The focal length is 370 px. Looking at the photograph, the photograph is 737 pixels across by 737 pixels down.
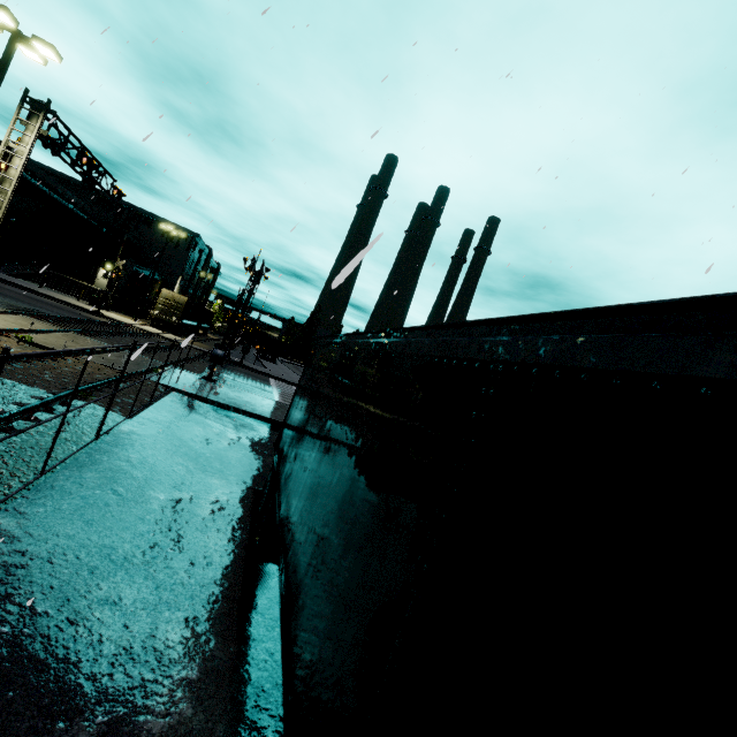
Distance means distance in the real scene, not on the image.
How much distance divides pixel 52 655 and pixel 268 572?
9.79 ft

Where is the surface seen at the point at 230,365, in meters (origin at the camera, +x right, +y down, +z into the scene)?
(-12.20, -0.26, 32.66)

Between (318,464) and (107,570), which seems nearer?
(318,464)

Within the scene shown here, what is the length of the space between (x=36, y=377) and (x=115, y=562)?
24.3 feet

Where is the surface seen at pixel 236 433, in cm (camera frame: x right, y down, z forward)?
(-465, 230, 1301)

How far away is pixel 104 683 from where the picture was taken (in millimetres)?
3416

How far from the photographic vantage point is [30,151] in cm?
1511

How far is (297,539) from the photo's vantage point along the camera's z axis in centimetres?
385

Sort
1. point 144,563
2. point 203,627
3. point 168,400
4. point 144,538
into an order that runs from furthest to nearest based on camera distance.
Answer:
point 168,400
point 144,538
point 144,563
point 203,627

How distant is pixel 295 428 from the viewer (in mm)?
6789

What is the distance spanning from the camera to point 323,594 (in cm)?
267

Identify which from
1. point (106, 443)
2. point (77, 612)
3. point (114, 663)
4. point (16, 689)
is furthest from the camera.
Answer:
point (106, 443)

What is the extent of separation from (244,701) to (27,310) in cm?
2545

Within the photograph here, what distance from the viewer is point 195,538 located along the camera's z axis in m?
6.13

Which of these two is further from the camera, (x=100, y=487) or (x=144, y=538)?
(x=100, y=487)

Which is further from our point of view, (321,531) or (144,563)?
(144,563)

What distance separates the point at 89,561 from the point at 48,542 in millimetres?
495

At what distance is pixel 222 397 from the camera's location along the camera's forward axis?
15977 millimetres

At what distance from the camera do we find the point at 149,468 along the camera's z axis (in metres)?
7.45

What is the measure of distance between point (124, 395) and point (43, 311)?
57.8 ft

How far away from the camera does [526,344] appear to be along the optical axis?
5.11 feet

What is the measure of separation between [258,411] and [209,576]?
10948mm

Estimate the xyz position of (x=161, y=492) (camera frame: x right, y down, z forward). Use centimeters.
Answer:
(-392, 235, 699)
